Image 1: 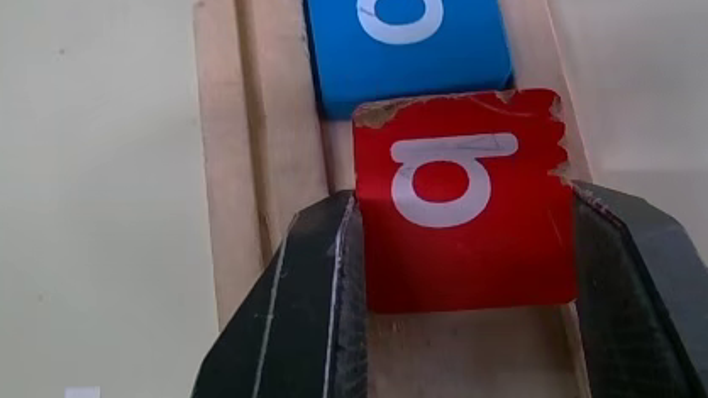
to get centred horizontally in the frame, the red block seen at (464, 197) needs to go left.
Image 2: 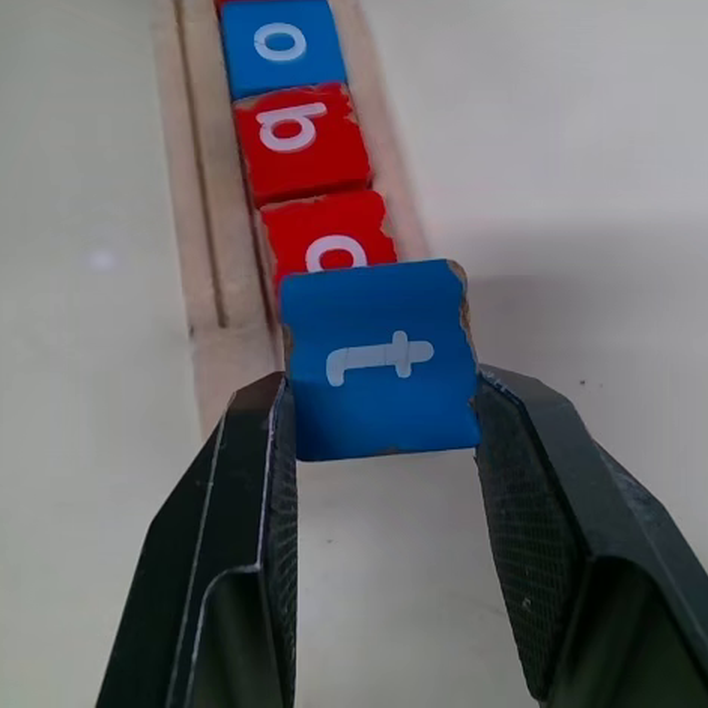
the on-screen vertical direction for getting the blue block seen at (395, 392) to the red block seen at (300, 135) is up
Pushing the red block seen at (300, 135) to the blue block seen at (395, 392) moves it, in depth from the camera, closer
